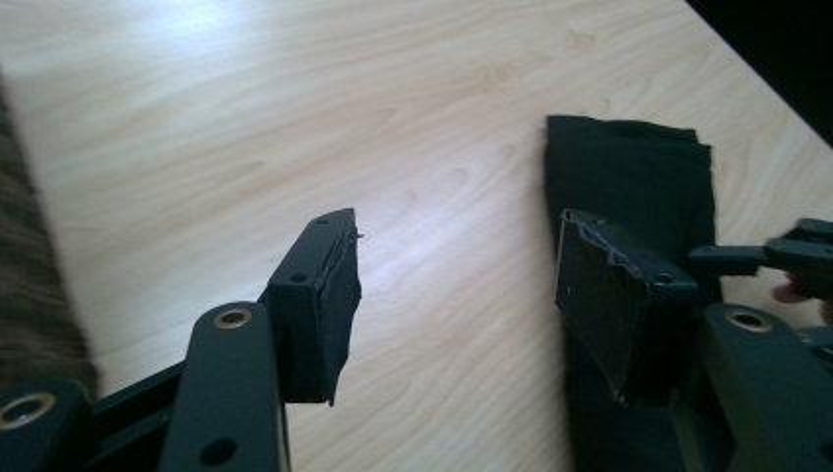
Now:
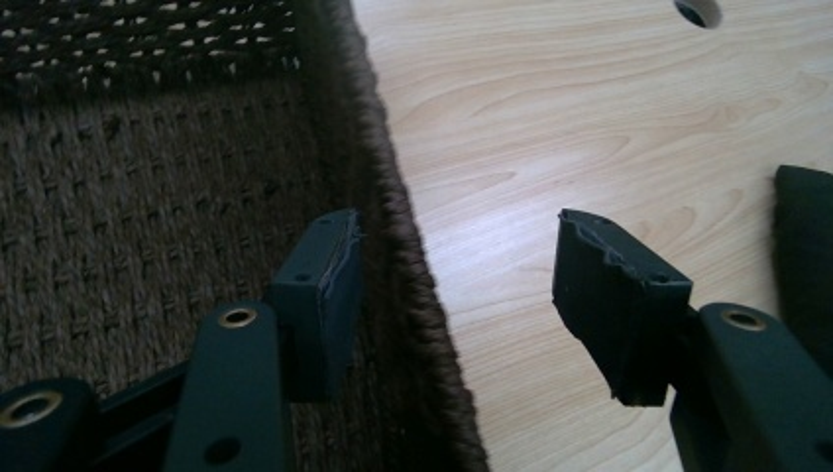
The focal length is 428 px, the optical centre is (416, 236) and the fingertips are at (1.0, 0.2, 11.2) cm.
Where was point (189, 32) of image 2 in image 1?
out of view
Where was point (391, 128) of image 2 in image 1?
[113, 135]
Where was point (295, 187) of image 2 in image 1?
out of view
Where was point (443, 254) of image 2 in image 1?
[168, 260]
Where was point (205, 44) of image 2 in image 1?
out of view
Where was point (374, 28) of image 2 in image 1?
[91, 31]
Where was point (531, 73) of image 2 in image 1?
[284, 59]
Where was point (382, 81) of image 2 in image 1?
[99, 87]
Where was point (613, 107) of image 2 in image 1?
[377, 81]
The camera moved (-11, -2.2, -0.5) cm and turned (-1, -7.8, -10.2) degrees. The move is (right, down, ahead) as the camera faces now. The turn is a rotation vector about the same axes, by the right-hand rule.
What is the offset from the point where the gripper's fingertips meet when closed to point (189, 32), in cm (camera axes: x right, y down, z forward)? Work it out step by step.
Same point in image 1: out of view, so can't triangulate
Estimated depth ≈ 21.6 cm
Right of the camera ≈ -11.6 cm
Down from the camera ≈ -10.4 cm
Offset = (right, down, depth) - fingertips = (-11.6, -10.4, 21.6) - (1.0, 0.2, 11.2) = (-12.6, -10.6, 10.4) cm
Between the fingers? no
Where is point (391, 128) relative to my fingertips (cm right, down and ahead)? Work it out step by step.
Same point in image 1: (113, 135)
Lens distortion: small
With the camera's turn undone = (113, 135) rotated by (1, 7.8, 10.2) degrees = (213, 92)
Disparity in x = 213 - 391 = -178 px
Pixels from centre = 213 - 416 = -203 px
Depth = (focal length * move right - pixels from centre * move ahead) / disparity = (428 * (-11) - (-203) * (-0.5)) / (-178) = (-4708 - 101.5) / (-178) = -4809.5 / (-178) = 27.0 cm
Right of the camera = (x - centre x) * depth / focal length = (391 - 416) * 27.0 / 428 = -1.6 cm
Down from the camera = (y - centre y) * depth / focal length = (128 - 236) * 27.0 / 428 = -6.8 cm
Offset = (right, down, depth) - fingertips = (-1.6, -6.8, 27.0) - (1.0, 0.2, 11.2) = (-2.6, -7.0, 15.8) cm
Between the fingers? no
